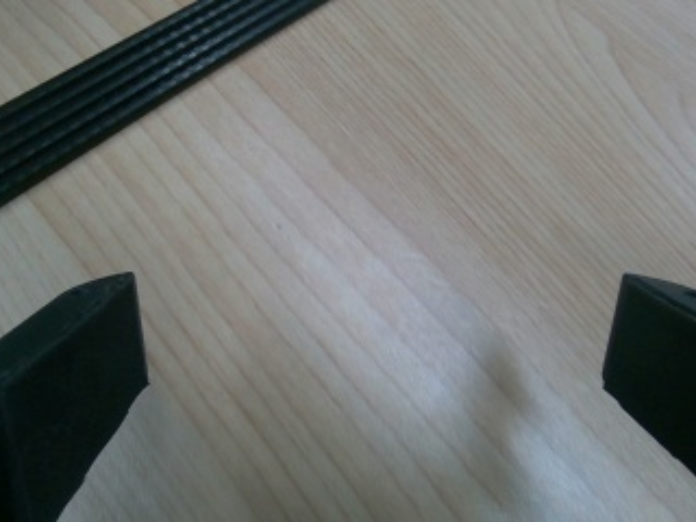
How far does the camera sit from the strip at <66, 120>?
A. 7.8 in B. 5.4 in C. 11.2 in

B. 5.4 in

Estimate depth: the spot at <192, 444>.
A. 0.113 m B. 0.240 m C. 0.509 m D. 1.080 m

A. 0.113 m

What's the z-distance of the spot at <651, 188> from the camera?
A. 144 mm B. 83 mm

A. 144 mm

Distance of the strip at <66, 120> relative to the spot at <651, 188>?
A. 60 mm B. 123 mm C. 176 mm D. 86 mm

C. 176 mm

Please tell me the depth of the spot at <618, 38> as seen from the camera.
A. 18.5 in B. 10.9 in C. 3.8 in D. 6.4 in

D. 6.4 in

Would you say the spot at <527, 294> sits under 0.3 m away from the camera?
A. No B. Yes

B. Yes

